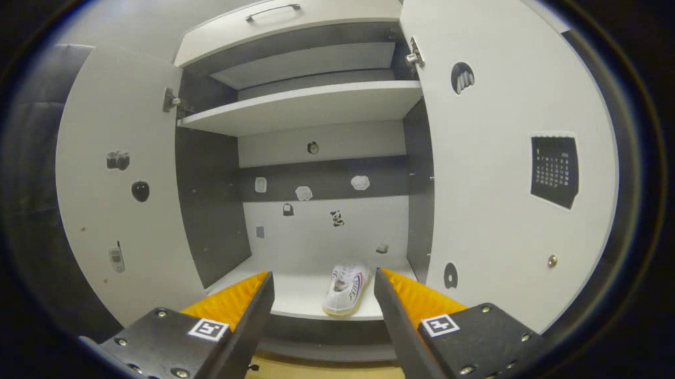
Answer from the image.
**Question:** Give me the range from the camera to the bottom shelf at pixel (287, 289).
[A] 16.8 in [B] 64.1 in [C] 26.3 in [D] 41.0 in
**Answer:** [A] 16.8 in

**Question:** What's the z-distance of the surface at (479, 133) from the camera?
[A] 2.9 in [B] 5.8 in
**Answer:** [B] 5.8 in

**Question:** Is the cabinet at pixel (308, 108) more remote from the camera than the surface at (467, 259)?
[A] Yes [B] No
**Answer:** [A] Yes

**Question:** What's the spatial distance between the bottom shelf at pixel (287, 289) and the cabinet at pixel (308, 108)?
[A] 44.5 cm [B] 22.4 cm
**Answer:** [A] 44.5 cm

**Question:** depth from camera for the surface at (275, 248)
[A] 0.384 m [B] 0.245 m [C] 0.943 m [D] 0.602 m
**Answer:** [D] 0.602 m

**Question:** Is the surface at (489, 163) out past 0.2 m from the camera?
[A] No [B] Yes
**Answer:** [A] No

